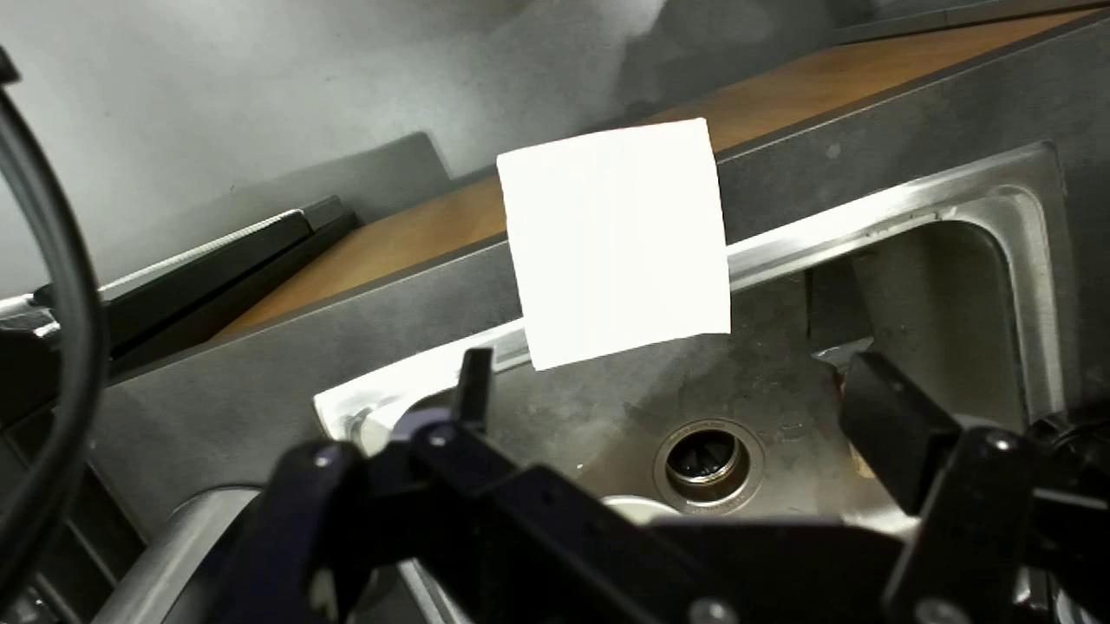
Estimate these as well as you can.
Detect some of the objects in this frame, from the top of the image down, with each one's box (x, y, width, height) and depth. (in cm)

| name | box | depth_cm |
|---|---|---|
| white paper napkin | [497, 119, 233, 251] | 43.0 |
| stainless steel sink | [315, 144, 760, 389] | 48.8 |

